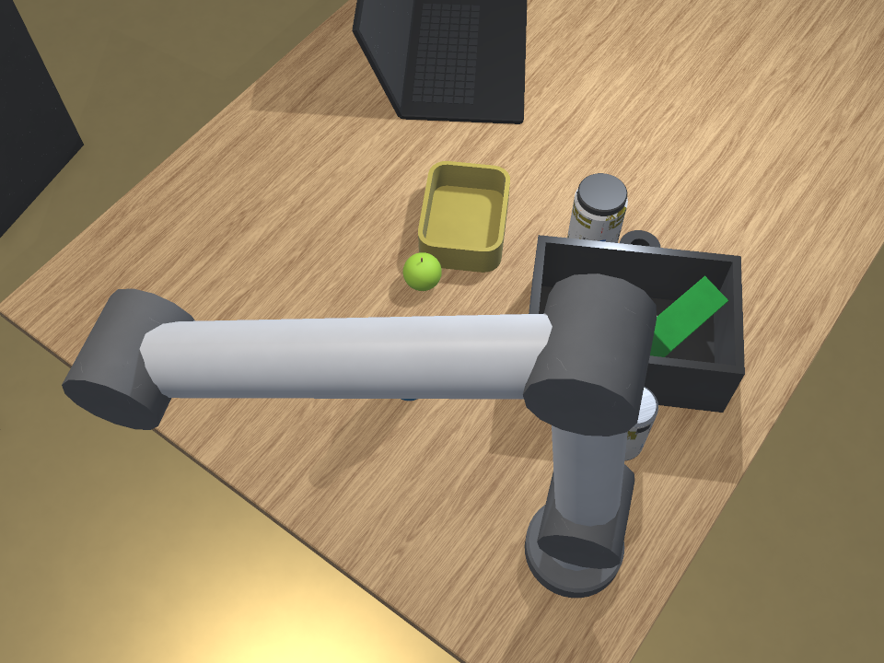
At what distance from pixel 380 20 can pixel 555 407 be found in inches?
40.75

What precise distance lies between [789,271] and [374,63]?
2.516ft

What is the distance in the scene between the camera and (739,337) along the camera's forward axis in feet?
4.284

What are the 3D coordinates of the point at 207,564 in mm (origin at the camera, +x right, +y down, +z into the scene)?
(-497, 495, 1977)

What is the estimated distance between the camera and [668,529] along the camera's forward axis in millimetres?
1288

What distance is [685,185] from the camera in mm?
1601

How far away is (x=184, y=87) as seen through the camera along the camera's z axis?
2700 mm

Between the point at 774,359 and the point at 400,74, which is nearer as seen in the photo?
the point at 774,359

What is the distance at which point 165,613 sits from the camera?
192.5 centimetres

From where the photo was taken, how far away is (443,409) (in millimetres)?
1386

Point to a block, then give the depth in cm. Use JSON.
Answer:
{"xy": [685, 316], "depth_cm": 133.3}

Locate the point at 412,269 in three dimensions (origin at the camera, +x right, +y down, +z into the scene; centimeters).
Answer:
(-4.7, -9.7, 145.3)

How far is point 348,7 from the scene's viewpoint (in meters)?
1.840

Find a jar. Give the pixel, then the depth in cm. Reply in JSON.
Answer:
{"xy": [599, 209], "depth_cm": 138.8}

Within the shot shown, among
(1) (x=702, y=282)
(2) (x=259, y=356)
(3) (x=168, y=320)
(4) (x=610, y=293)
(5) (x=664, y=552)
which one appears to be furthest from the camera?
(1) (x=702, y=282)

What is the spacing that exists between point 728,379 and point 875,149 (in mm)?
633

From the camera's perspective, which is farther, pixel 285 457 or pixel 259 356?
pixel 285 457

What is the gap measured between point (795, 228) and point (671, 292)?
10.60 inches

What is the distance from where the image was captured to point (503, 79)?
5.637 ft
